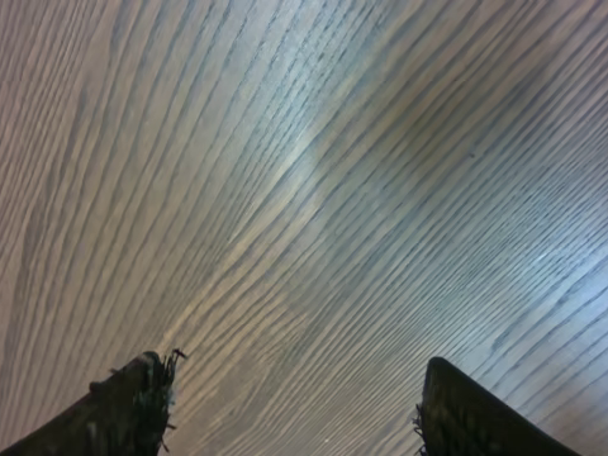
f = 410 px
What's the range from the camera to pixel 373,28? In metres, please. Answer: Approximately 0.199 m.
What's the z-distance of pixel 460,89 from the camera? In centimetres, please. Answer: The camera is 20.2 cm from pixel 460,89.
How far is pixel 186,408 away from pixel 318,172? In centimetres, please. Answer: 21.6 cm or so.
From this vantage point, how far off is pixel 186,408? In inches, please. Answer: Looks like 12.5 in.
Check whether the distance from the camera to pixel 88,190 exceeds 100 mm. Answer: Yes.
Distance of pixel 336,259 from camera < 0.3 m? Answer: Yes.
